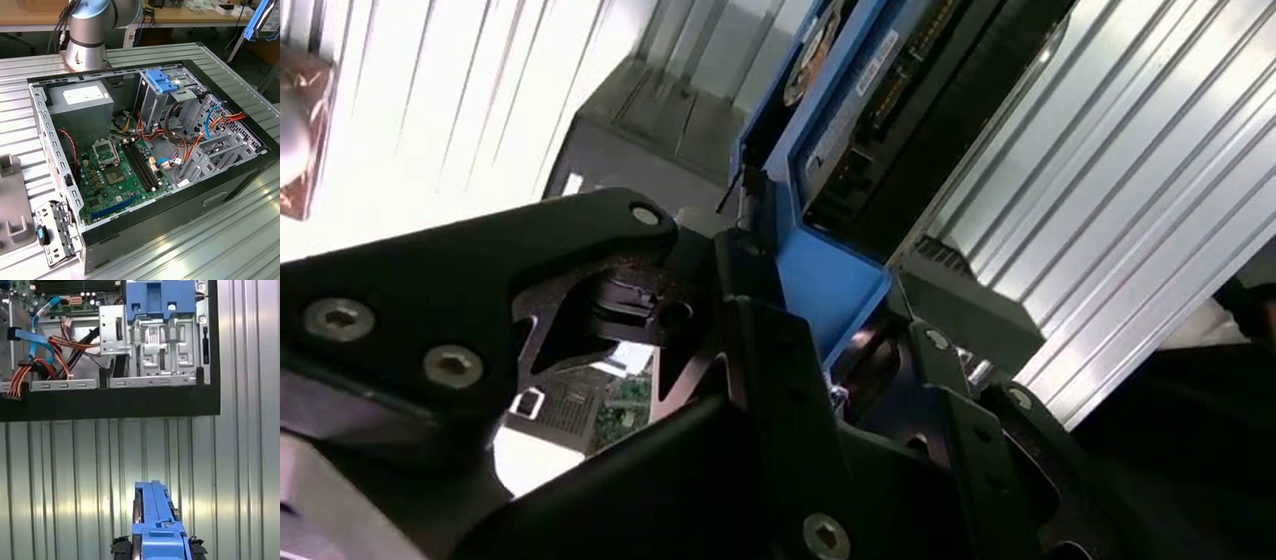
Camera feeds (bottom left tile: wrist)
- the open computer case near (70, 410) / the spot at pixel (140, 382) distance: 0.090 metres
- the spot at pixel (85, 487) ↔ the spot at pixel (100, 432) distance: 0.098 metres
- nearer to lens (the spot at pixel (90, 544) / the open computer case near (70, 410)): The open computer case near (70, 410)
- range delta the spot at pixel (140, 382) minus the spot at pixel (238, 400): -0.167 metres
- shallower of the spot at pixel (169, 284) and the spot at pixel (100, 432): The spot at pixel (169, 284)
